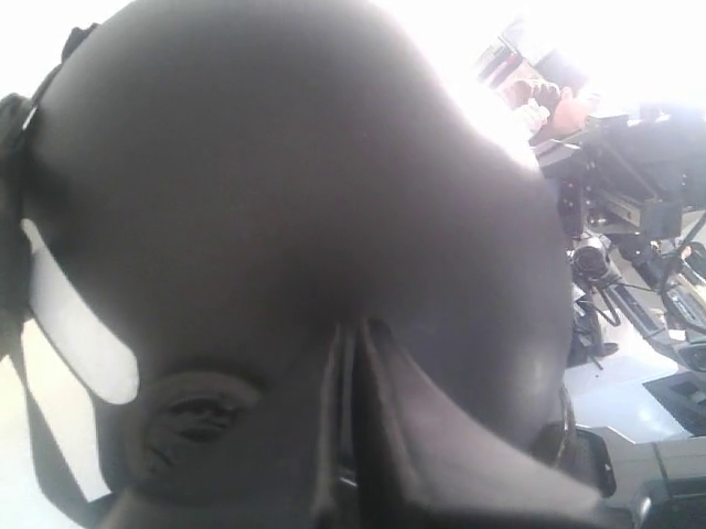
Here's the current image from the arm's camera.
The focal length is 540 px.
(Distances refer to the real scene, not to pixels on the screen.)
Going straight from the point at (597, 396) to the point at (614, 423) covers 7 cm.
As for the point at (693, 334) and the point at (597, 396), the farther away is the point at (597, 396).
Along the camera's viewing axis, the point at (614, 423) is 114 cm out.
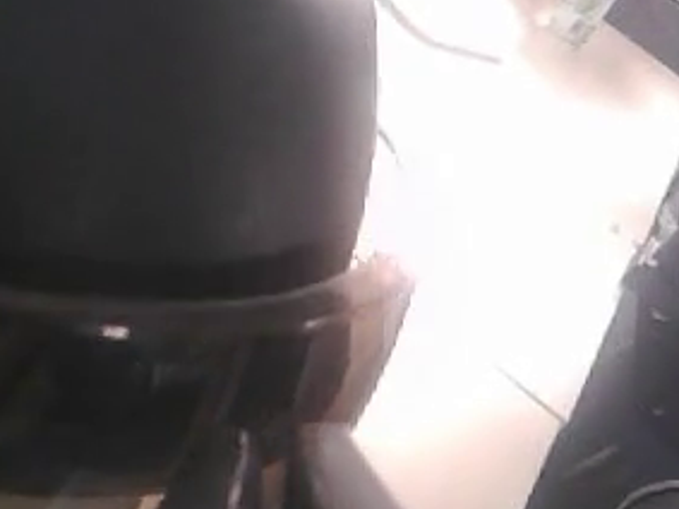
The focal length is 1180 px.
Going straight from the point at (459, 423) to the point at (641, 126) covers 86 cm.
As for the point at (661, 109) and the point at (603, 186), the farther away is the point at (661, 109).
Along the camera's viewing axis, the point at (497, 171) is 116 cm out.
